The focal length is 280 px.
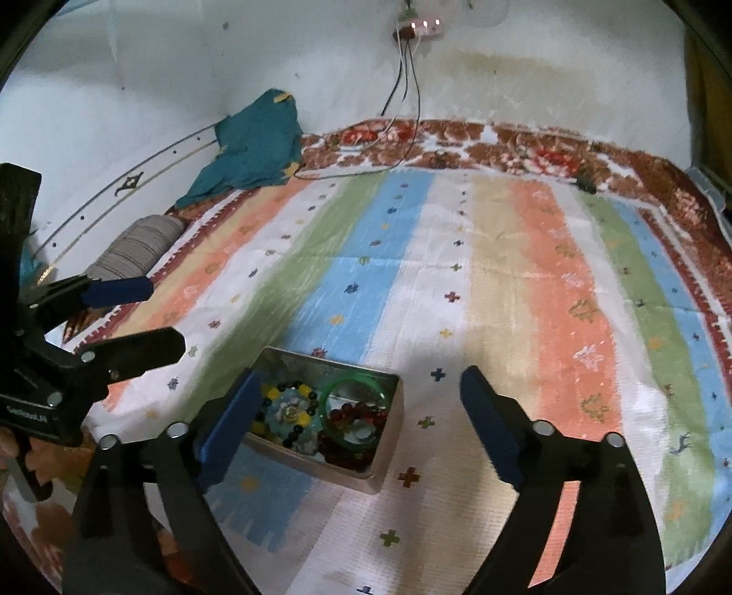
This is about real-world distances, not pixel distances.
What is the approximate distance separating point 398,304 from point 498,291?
0.451ft

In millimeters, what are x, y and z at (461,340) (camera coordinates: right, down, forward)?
(111, 47, 307)

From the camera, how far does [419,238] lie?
0.46 metres

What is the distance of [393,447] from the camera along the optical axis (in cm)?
21.7

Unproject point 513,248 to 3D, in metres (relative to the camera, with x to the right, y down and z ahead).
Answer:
(0.238, -0.082, 0.405)

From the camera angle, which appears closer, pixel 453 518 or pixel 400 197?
pixel 453 518

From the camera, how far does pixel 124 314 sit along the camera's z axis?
44.9 centimetres

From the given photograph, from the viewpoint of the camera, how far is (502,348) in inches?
11.33

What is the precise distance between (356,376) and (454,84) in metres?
0.99

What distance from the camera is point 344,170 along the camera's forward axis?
30.00 inches

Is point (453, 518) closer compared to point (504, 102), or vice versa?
point (453, 518)

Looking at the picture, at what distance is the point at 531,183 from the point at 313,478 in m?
0.74

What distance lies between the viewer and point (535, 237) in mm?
419

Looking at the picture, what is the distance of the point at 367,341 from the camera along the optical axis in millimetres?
334

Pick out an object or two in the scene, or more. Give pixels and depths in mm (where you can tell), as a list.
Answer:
- striped bolster (137,247): 575 mm
- teal cloth (256,142): 854 mm
- green bangle (353,377)
- black-and-yellow bead bracelet (270,394)
- open metal tin (388,440): 194 mm

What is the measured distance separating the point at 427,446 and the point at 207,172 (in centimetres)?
105.2

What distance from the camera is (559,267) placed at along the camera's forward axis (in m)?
0.36

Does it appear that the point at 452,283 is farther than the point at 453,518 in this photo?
Yes
